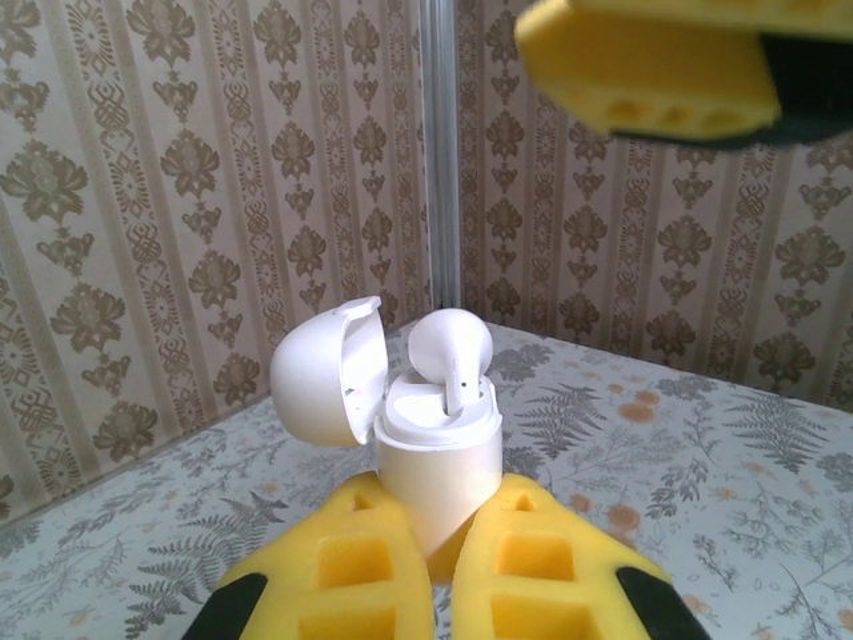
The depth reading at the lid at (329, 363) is 3.0 in.
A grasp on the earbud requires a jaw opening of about 0.6 in.
